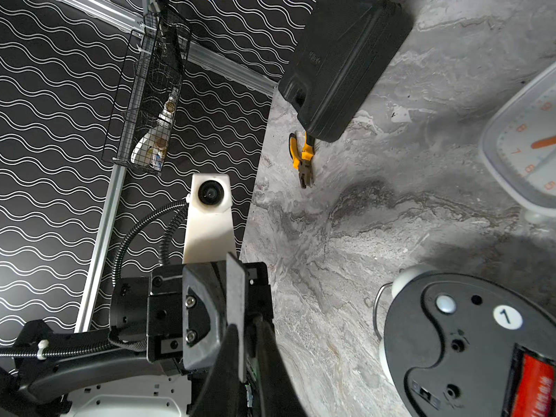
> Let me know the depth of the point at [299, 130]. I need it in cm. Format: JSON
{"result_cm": 56.3}
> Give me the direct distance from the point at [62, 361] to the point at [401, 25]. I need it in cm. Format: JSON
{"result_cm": 59.8}
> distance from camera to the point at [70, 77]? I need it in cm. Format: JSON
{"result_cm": 55.5}
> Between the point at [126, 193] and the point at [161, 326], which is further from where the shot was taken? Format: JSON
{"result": "point at [126, 193]"}
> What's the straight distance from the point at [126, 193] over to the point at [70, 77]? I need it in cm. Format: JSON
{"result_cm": 31.8}
